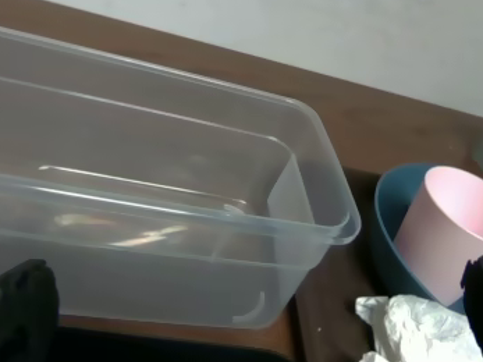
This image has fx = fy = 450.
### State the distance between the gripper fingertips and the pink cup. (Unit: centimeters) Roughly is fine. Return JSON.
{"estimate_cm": 23}

